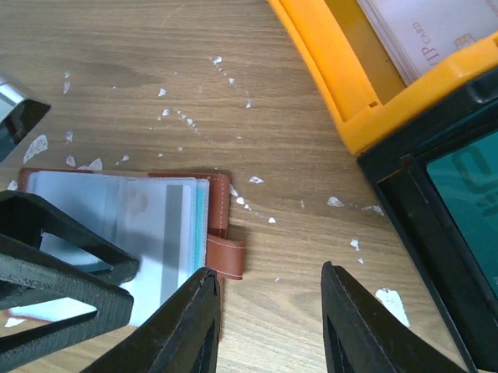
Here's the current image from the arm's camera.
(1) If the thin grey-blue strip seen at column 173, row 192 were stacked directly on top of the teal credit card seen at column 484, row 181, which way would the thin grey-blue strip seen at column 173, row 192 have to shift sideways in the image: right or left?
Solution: Right
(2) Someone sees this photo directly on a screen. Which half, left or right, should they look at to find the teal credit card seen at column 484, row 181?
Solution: Right
